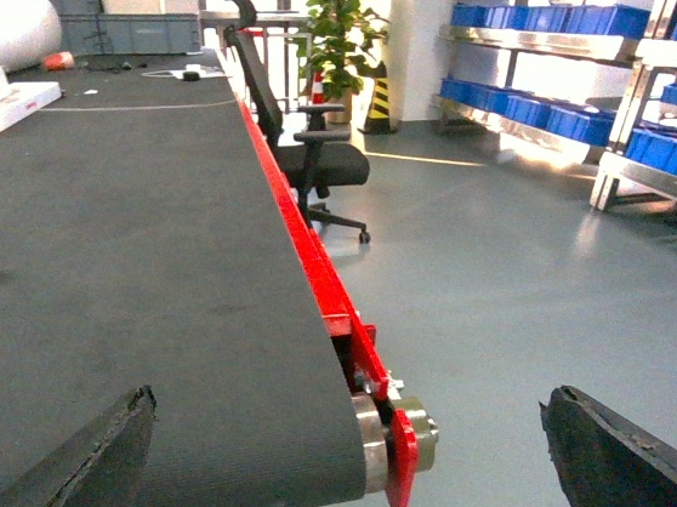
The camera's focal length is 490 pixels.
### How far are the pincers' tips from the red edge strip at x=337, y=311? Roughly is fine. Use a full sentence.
The fingertips are 44 cm from the red edge strip at x=337, y=311.

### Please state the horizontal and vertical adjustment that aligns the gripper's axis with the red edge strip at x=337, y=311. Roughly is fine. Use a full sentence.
It's 2 cm right and 22 cm down in the gripper's frame.

